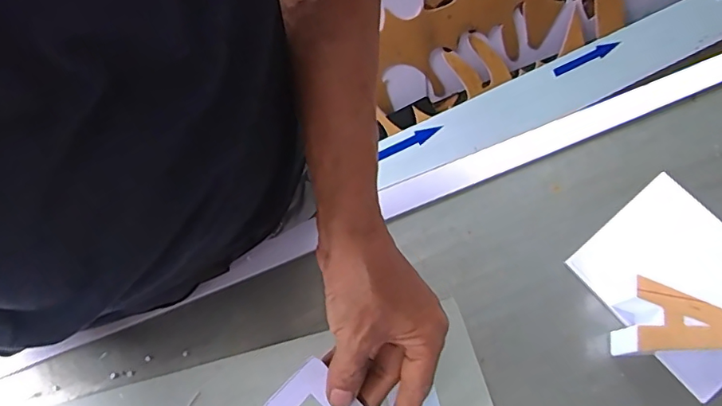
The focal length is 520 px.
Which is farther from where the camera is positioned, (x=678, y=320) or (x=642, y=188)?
(x=642, y=188)

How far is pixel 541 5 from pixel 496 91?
0.244m

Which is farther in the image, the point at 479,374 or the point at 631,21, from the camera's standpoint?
the point at 631,21

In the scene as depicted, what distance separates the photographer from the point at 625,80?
1.481m

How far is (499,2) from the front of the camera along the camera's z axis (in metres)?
1.274

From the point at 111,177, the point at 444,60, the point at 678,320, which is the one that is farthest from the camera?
the point at 444,60

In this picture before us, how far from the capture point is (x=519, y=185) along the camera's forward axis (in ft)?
1.577

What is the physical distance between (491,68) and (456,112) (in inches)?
5.74

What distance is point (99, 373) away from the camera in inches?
16.15

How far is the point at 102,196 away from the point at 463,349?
0.985ft

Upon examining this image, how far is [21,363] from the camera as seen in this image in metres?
0.407

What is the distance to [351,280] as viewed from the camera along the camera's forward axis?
312 millimetres

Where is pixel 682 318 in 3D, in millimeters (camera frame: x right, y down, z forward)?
(246, 89, 400)

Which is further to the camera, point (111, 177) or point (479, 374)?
point (479, 374)

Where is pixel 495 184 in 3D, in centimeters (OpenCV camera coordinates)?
(12.4, -1.7, 48.1)

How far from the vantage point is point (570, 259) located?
457 millimetres

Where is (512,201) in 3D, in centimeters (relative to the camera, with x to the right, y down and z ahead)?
(13.9, -0.1, 47.7)

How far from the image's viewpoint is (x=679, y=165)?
496mm

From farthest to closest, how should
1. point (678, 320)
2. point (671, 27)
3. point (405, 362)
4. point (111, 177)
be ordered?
point (671, 27), point (678, 320), point (405, 362), point (111, 177)

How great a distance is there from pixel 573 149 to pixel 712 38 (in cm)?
134.1

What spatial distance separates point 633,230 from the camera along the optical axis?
462 mm

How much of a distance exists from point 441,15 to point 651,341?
39.63 inches

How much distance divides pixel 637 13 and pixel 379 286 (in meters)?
1.459
